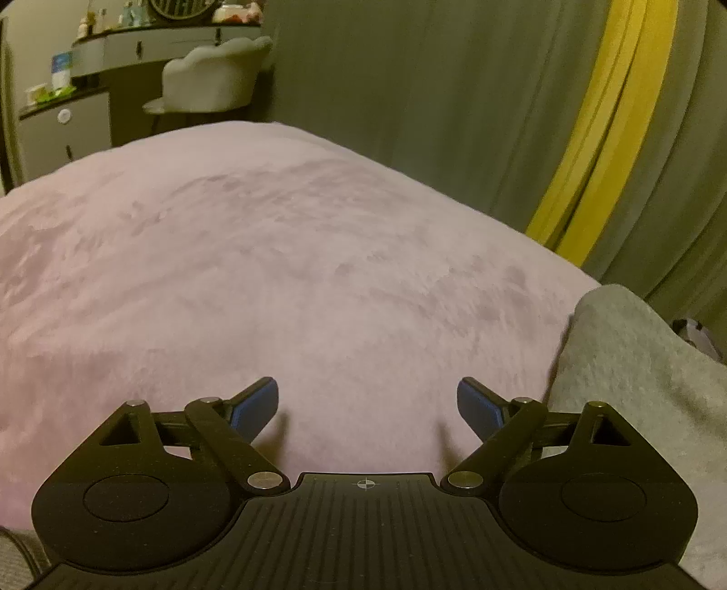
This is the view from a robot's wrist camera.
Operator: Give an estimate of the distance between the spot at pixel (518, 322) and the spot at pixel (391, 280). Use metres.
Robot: about 0.117 metres
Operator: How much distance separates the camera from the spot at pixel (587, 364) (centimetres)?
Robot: about 19.2 centimetres
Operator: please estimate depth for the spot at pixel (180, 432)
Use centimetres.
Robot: about 8.2 centimetres
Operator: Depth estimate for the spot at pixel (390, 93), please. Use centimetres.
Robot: about 102.9 centimetres
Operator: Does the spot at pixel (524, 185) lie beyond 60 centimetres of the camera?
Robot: yep
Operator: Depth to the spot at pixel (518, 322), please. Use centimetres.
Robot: about 27.8 centimetres
